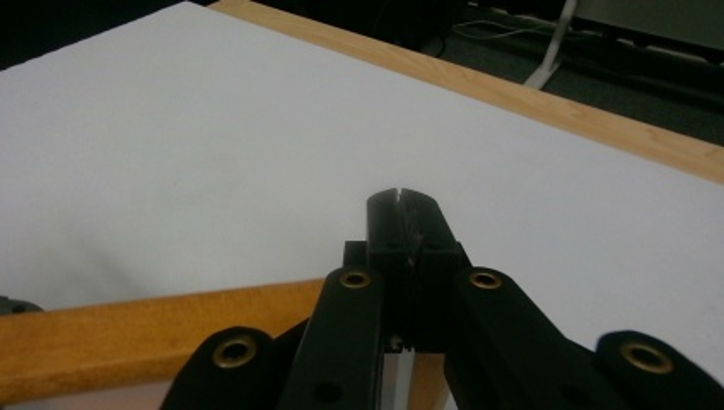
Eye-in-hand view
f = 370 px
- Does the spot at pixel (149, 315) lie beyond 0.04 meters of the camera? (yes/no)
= yes
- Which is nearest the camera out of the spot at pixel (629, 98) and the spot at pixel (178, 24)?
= spot at pixel (178, 24)
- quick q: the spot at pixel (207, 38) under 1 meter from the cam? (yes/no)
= yes
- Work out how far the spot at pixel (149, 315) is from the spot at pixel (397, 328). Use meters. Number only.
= 0.056
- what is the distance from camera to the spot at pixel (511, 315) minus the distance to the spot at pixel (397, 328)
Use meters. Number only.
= -0.021
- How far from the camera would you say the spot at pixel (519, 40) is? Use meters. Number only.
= 1.802
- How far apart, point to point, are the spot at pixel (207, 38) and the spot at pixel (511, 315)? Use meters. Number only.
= 0.527
